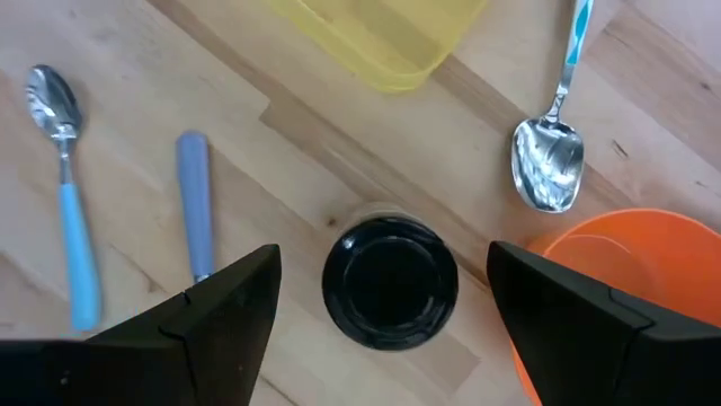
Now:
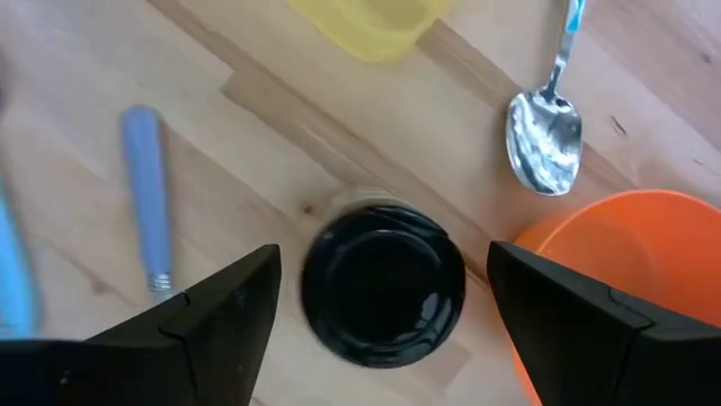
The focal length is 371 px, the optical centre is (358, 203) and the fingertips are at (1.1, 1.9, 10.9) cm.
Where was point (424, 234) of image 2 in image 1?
[423, 241]
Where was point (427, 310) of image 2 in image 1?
[426, 306]
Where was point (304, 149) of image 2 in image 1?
[330, 169]
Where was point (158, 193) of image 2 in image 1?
[204, 205]
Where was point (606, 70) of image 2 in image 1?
[608, 98]
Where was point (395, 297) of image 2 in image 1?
[399, 291]
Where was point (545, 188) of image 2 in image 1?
[544, 205]
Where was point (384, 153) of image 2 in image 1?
[400, 173]
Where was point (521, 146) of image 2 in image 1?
[523, 167]
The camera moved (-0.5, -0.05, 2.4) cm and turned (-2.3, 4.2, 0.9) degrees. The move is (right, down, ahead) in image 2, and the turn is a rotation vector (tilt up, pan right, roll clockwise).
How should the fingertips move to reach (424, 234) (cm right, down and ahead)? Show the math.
In image 1: (423, 241)
Lens distortion: small
Without the rotation = (423, 241) rotated by (2.3, -4.2, -0.9) degrees = (396, 225)
Disparity in x = 396 - 424 = -28 px
Pixels from centre = 396 - 358 = 38 px
Depth = (focal length * move right - pixels from centre * move ahead) / disparity = (371 * (-0.5) - 38 * 2.4) / (-28) = (-185.5 - 91.2) / (-28) = -276.7 / (-28) = 9.9 cm
Right of the camera = (x - centre x) * depth / focal length = (424 - 358) * 9.9 / 371 = 1.8 cm
Down from the camera = (y - centre y) * depth / focal length = (234 - 203) * 9.9 / 371 = 0.8 cm
From the fingertips = (right, down, depth) - fingertips = (1.8, 0.8, 9.9) - (1.1, 1.9, 10.9) = (0.7, -1.1, -1.0) cm
Is that point where the fingertips would close? maybe
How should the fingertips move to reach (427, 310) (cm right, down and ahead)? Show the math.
In image 1: (426, 306)
Lens distortion: small
Without the rotation = (426, 306) rotated by (2.3, -4.2, -0.9) degrees = (399, 288)
Disparity in x = 399 - 427 = -28 px
Pixels from centre = 399 - 358 = 41 px
Depth = (focal length * move right - pixels from centre * move ahead) / disparity = (371 * (-0.5) - 41 * 2.4) / (-28) = (-185.5 - 98.4) / (-28) = -283.9 / (-28) = 10.1 cm
Right of the camera = (x - centre x) * depth / focal length = (427 - 358) * 10.1 / 371 = 1.9 cm
Down from the camera = (y - centre y) * depth / focal length = (310 - 203) * 10.1 / 371 = 2.9 cm
From the fingertips = (right, down, depth) - fingertips = (1.9, 2.9, 10.1) - (1.1, 1.9, 10.9) = (0.8, 1.0, -0.8) cm
Is that point where the fingertips would close? yes
